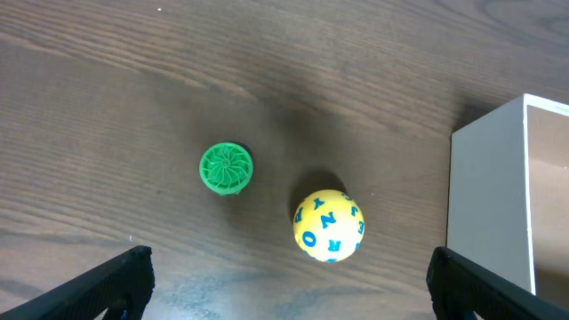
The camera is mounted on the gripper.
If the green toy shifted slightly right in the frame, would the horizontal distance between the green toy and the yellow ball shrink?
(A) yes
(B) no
A
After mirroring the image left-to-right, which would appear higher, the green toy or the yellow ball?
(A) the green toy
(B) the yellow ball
A
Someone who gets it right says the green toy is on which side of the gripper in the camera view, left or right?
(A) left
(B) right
A
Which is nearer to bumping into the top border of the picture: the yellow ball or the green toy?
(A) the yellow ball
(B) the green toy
B
